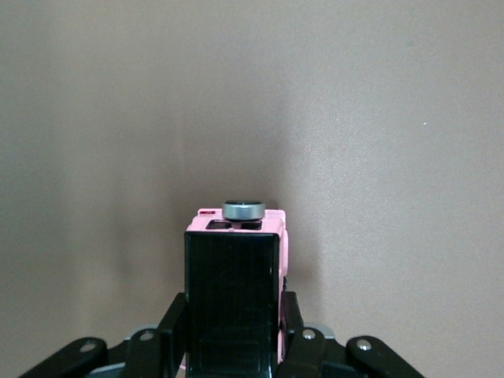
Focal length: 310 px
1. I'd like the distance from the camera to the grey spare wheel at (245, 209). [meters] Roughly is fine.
0.14 m
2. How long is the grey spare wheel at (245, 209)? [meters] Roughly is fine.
0.02 m
